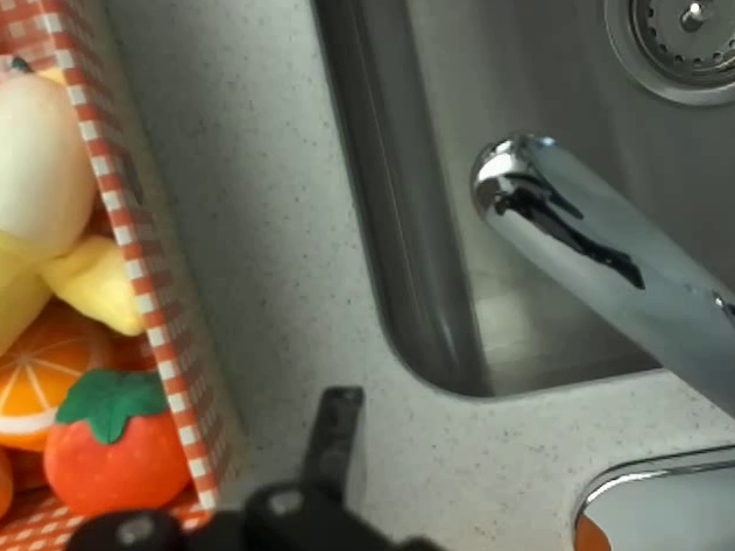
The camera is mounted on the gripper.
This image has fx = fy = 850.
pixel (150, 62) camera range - 35.4 cm
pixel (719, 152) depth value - 47.1 cm
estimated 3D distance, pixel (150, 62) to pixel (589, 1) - 25.1 cm
